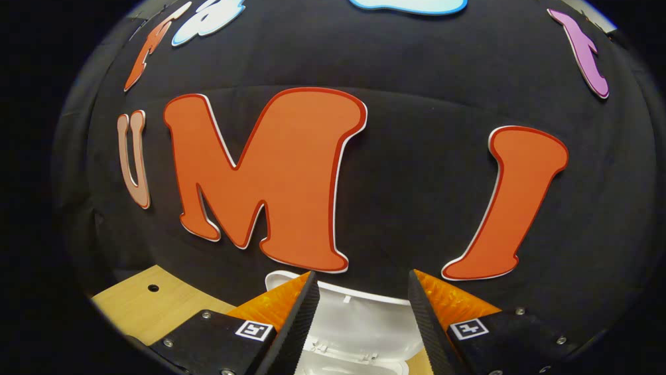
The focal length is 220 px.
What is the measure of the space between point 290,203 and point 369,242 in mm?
120

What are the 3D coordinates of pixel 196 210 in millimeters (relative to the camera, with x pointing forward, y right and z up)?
(323, -246, -48)

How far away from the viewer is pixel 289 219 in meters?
0.283

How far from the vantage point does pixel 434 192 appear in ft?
0.762

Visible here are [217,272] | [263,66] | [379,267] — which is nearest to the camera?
[263,66]

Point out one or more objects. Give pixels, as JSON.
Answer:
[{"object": "lid", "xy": [366, 326]}]

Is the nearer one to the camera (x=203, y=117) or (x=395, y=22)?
(x=395, y=22)

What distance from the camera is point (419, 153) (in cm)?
22.1

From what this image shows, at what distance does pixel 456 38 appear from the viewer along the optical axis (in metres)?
0.164

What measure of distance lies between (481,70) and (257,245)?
42.7 cm

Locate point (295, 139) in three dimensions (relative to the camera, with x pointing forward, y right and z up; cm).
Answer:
(23.9, -4.4, 6.2)

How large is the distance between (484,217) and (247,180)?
32.2cm

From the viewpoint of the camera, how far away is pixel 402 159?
0.746ft

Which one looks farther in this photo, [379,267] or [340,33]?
[379,267]

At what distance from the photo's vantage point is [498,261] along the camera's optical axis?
241 mm

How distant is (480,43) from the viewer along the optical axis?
0.156 meters

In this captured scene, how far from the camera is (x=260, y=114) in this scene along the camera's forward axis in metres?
0.239

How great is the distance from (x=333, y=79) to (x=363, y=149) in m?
0.098
